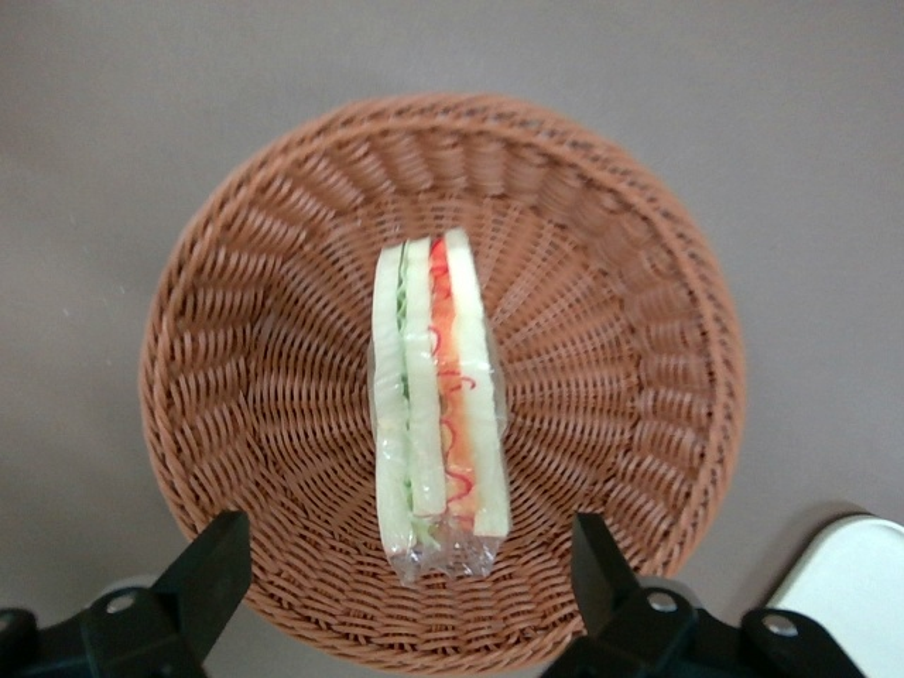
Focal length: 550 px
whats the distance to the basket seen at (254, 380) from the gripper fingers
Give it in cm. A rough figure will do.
~18 cm
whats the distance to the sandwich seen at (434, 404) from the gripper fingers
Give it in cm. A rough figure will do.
~6 cm
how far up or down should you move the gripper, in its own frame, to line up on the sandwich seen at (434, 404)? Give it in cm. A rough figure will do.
up 2 cm
